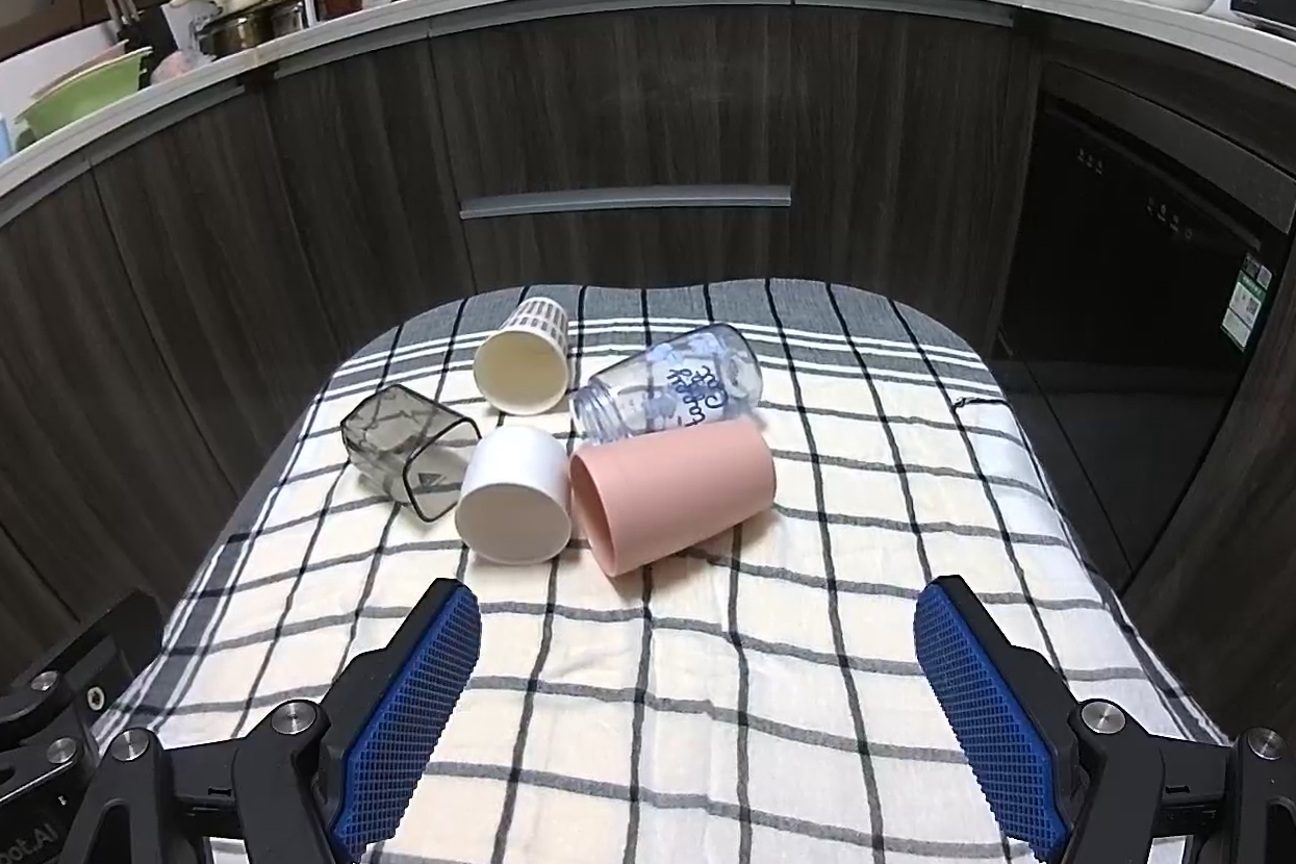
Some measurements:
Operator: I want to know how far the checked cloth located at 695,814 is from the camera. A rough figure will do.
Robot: 25 cm.
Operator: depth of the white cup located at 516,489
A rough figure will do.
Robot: 34 cm.
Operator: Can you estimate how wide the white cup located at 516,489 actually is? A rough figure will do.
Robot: 6 cm.
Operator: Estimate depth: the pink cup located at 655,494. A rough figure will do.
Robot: 34 cm.
